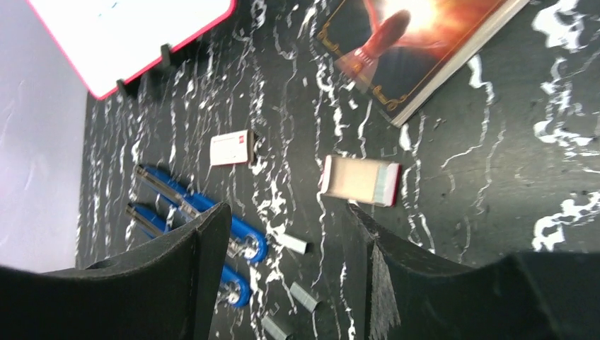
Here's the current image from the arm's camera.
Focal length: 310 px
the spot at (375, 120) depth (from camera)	293 millimetres
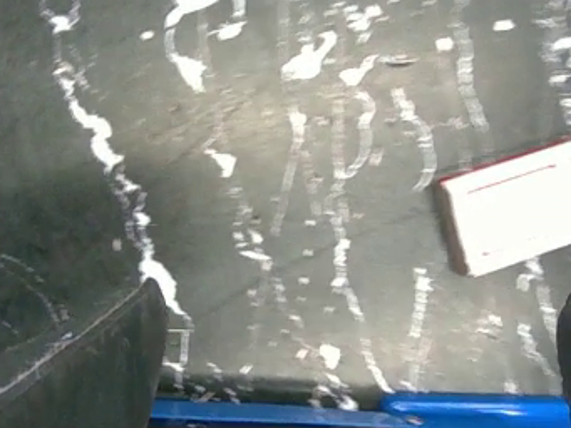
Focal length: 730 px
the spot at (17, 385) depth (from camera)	96 millimetres
